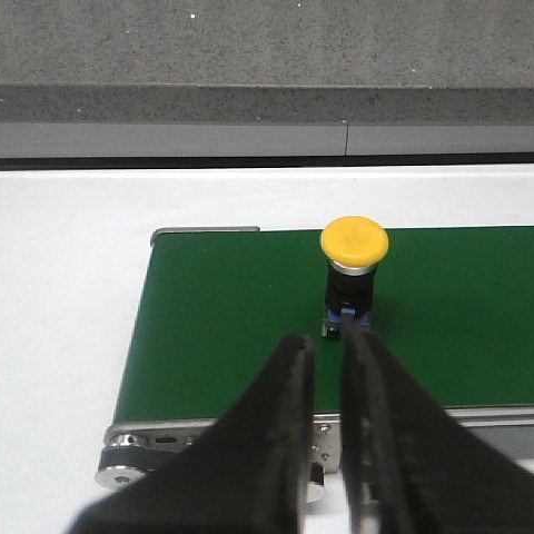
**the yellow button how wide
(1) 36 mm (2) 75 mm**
(1) 36 mm

